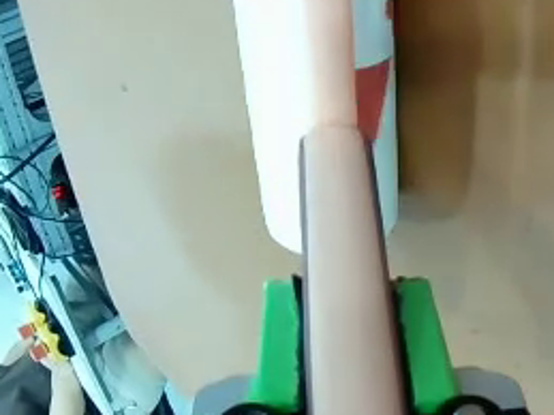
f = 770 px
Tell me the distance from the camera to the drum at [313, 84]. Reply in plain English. The camera is 6.7 inches from the drum at [313, 84].
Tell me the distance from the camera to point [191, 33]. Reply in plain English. The camera is 13.1 inches from point [191, 33].
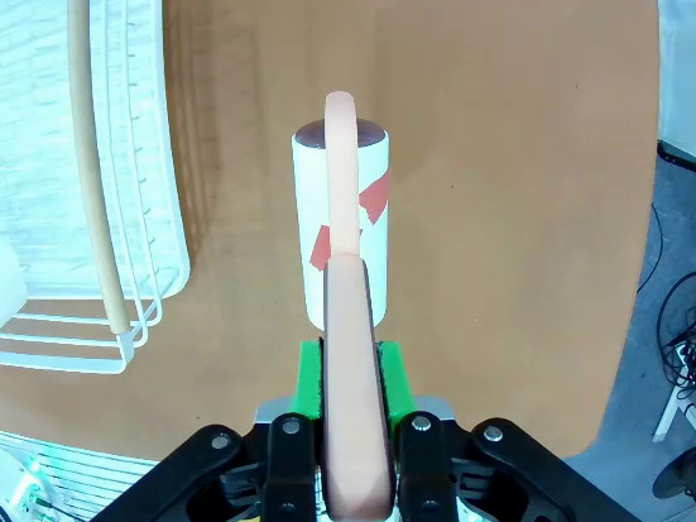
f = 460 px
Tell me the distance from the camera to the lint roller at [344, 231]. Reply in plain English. The camera is 6.7 inches from the lint roller at [344, 231].
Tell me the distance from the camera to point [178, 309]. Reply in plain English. The camera is 16.4 inches from point [178, 309].
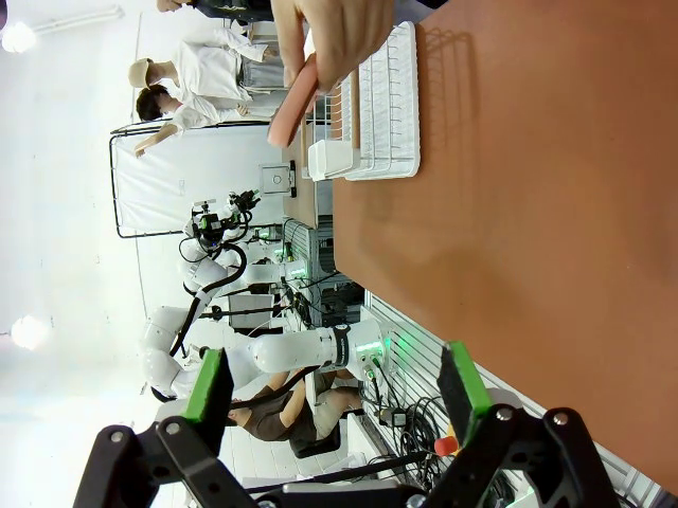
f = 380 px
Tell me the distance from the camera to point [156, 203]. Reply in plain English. The camera is 130.3 inches from point [156, 203].
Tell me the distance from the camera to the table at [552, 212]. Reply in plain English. The camera is 15.8 inches from the table at [552, 212].
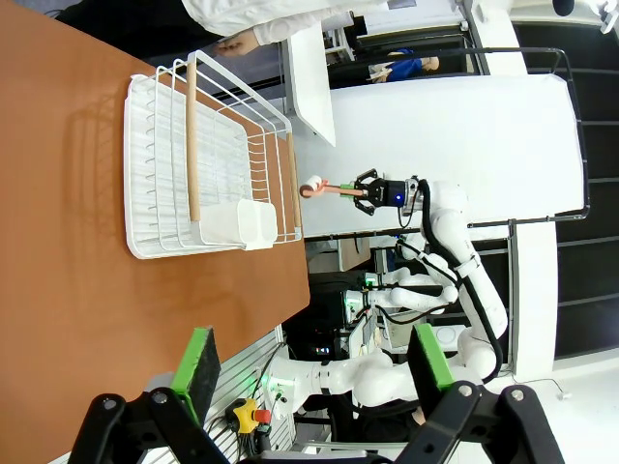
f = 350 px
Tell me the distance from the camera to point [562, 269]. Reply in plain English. The camera is 113.2 inches from point [562, 269].
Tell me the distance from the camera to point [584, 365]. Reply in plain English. The camera is 106.0 inches from point [584, 365].
